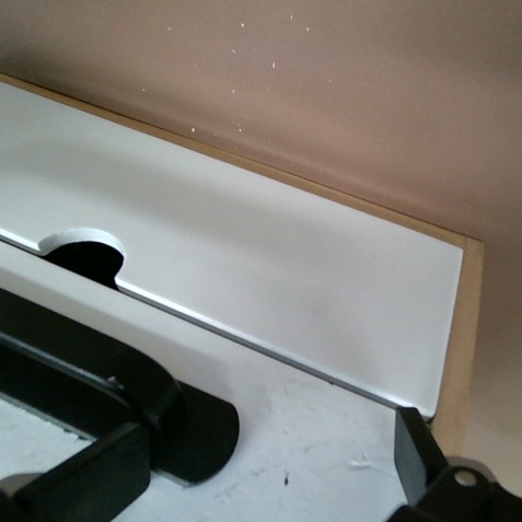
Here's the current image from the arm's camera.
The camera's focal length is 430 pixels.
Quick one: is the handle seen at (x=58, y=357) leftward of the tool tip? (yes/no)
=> yes
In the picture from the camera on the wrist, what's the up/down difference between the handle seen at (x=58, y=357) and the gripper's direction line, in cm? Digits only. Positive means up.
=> 3.3
